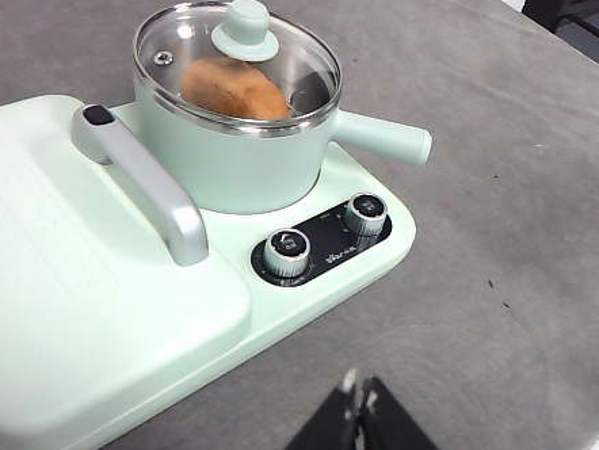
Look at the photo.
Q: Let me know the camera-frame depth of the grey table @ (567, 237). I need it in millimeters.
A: 633 mm
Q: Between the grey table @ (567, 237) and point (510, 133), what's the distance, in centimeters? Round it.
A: 17 cm
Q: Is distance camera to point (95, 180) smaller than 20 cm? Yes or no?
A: No
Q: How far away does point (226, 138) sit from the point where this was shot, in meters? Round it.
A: 0.44 m
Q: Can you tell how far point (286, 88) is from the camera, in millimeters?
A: 484 mm
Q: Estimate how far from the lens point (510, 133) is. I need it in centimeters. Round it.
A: 75 cm
